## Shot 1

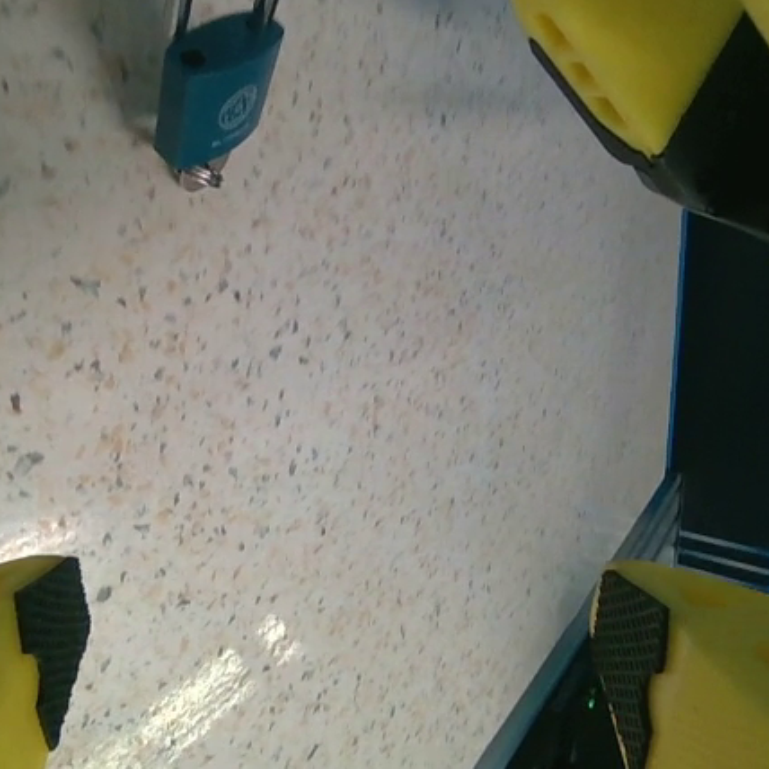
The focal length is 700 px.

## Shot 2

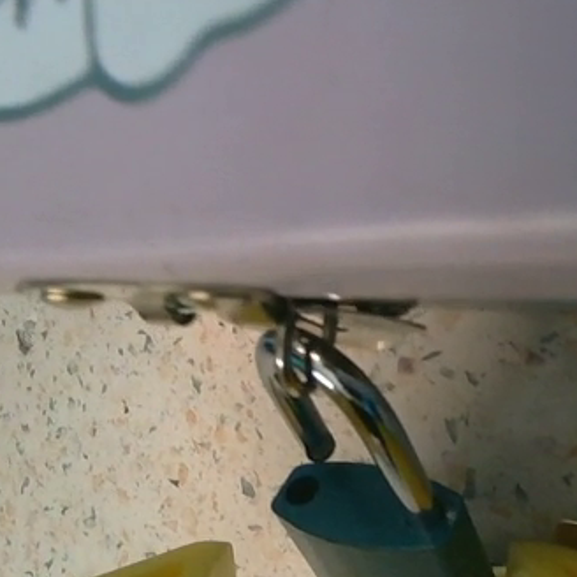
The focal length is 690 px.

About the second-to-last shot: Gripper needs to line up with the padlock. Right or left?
left
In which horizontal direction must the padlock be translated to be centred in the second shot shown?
left
